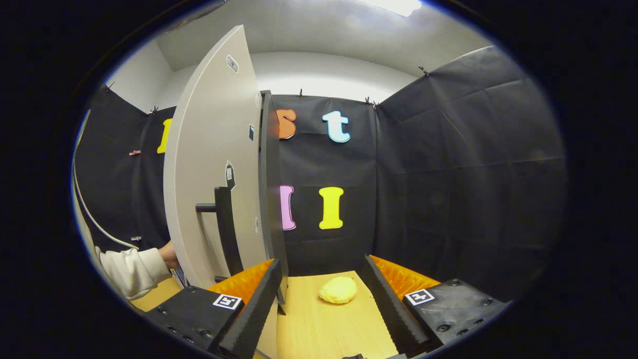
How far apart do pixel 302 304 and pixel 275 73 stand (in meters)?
1.521

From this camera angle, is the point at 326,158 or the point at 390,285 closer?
the point at 390,285

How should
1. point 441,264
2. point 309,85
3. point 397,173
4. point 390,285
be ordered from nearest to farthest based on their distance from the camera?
1. point 390,285
2. point 441,264
3. point 397,173
4. point 309,85

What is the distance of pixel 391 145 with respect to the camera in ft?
2.966

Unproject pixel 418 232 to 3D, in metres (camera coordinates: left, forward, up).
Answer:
(-0.485, 0.675, -0.290)

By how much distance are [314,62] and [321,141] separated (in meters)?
0.863

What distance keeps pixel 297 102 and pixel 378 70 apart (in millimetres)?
926

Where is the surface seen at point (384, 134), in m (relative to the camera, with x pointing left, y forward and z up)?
(-0.413, 0.968, 0.328)

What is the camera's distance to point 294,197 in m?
0.972

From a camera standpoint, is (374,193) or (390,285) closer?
(390,285)

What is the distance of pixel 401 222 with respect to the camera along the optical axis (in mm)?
800

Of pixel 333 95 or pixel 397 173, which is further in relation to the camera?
pixel 333 95

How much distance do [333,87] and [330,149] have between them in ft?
1.882

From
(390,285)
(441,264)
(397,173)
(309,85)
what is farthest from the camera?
(309,85)

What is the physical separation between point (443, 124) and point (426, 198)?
38.8 centimetres

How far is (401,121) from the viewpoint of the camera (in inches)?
31.81

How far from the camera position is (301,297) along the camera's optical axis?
15.40 inches

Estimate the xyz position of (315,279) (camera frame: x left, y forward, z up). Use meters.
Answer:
(0.014, 0.507, -0.408)

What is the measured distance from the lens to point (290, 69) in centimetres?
103.9

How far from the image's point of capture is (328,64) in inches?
43.10

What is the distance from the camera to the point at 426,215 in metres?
0.643

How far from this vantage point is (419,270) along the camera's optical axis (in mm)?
604

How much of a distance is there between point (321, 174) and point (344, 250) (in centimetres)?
58.2
